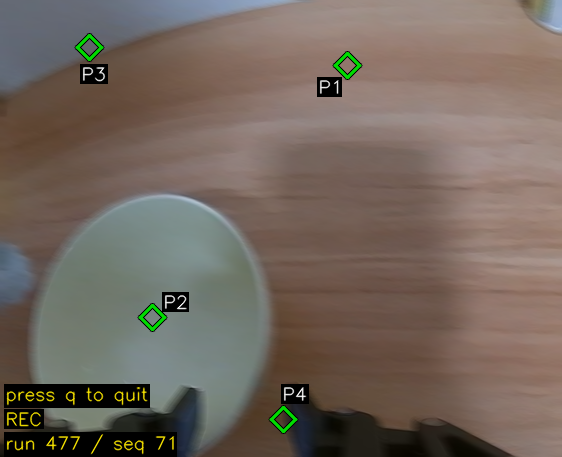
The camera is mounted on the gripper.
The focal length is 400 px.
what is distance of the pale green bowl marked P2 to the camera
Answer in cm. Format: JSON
{"result_cm": 18.4}
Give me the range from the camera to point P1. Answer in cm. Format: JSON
{"result_cm": 26.2}
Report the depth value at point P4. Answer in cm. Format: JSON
{"result_cm": 18.6}
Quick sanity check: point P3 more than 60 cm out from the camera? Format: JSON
{"result": false}
